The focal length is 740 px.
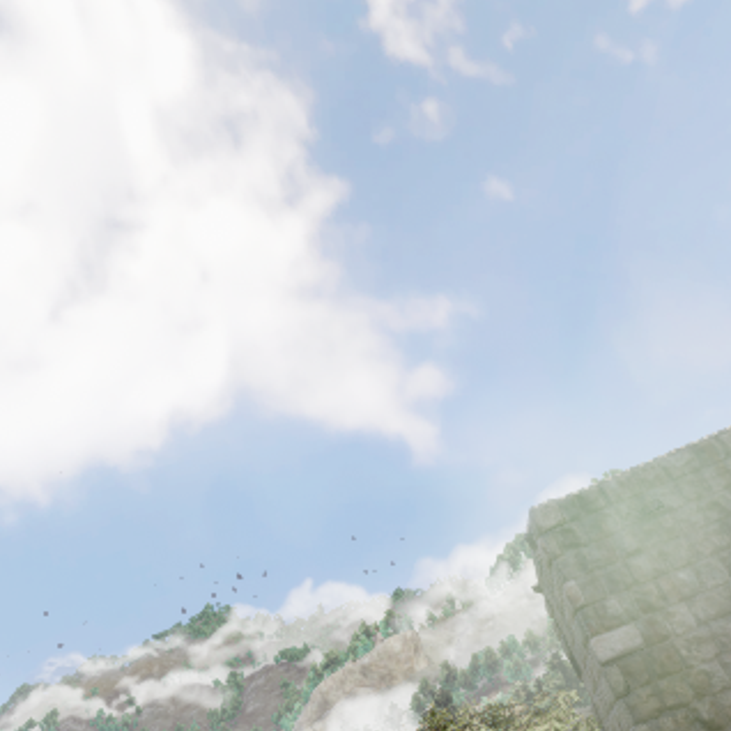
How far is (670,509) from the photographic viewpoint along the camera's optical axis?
10711 millimetres

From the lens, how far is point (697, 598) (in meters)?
9.97

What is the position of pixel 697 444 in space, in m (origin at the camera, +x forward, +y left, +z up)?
(11.13, -5.24, -1.31)

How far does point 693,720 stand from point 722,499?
320cm

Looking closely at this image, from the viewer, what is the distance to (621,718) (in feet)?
33.6

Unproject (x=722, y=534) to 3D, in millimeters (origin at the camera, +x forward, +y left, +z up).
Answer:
(10334, -5290, -2542)

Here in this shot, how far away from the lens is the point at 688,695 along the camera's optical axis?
368 inches

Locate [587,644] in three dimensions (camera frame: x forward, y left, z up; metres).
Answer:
(10.53, -3.36, -4.24)

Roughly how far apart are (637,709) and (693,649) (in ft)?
3.71

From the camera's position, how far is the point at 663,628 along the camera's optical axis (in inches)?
389

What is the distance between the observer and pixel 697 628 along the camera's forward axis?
9758 mm

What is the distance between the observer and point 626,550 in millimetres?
10552

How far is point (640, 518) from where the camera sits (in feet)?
35.3

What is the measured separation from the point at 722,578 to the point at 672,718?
6.87 ft

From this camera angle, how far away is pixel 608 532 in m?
10.8
